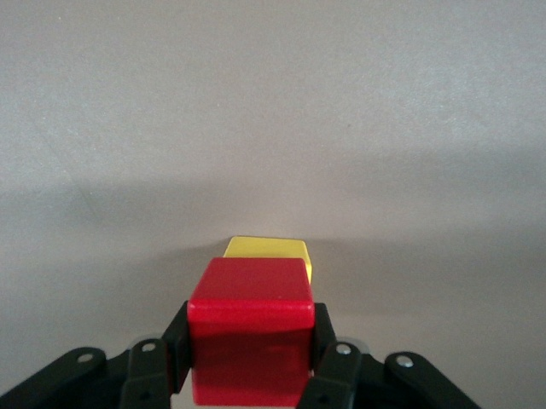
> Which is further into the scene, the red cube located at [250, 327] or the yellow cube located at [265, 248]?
yellow cube
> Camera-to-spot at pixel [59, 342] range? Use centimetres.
24.4
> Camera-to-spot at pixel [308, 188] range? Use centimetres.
22.4
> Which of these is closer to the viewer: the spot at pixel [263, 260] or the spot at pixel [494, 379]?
spot at pixel [263, 260]
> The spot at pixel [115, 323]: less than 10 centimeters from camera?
no
